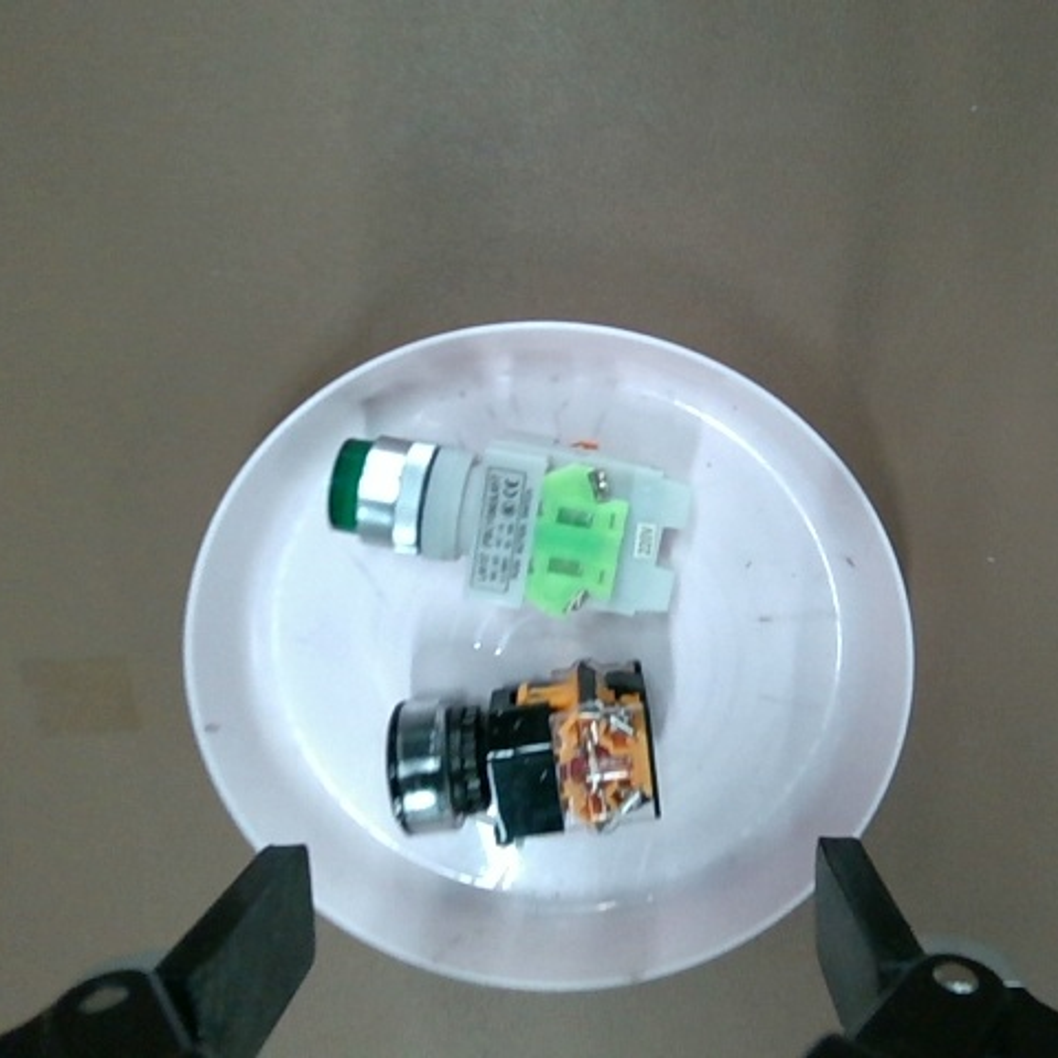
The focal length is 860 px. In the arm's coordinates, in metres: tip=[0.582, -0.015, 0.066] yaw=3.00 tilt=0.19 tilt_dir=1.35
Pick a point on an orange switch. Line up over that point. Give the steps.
Orange switch: pixel (530, 761)
Spot straight below the gripper: (582, 734)
Gap right in the image ~ -0.013 m
Gap up in the image ~ -0.006 m
Image right, in the arm's axes = (cos(yaw), sin(yaw)) = (cos(3.00), sin(3.00)) = (-0.990, 0.141)
Image up, in the arm's axes = (-sin(yaw), cos(yaw)) = (-0.141, -0.990)
Move = gap right * image right + gap up * image up = -0.013 * (-0.990, 0.141) + (-0.006) * (-0.141, -0.990) = (0.014, 0.004) m
Target = tip + move = (0.582, -0.015) + (0.014, 0.004) = (0.596, -0.011) m
Length of the move = sqrt(0.014**2 + 0.004**2) = 0.015 m
Lined up before moving (within 0.02 m)? 0.015 < 0.02, so yes
